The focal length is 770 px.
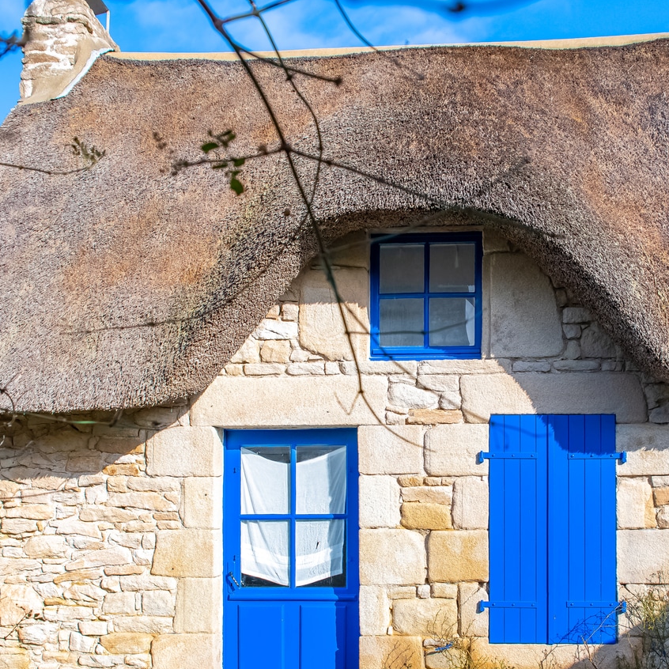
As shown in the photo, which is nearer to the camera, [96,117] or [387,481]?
[387,481]

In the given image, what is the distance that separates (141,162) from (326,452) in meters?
2.62

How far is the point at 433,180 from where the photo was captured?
15.0ft

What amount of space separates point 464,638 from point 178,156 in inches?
154

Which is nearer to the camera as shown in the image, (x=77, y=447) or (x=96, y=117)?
(x=77, y=447)

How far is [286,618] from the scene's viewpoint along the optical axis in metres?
4.84

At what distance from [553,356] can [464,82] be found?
2.04 meters

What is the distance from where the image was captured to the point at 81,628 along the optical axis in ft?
15.8

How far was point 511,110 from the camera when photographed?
522 cm

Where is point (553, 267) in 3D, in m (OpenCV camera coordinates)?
(1.32, -0.40, 4.60)

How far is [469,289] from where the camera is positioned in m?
5.07

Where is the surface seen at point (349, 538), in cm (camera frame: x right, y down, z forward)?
(10, 132, 490)

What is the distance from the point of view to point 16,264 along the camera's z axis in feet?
17.9

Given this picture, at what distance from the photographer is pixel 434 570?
182 inches

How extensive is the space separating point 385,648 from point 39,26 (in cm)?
606

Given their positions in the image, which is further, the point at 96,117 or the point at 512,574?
the point at 96,117

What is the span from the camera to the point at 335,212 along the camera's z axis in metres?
4.53

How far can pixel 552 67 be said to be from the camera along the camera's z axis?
230 inches

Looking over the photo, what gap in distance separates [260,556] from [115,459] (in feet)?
3.67

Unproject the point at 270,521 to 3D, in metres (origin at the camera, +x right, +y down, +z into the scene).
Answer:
(-0.42, 1.23, 4.98)

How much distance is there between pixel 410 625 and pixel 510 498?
3.28ft
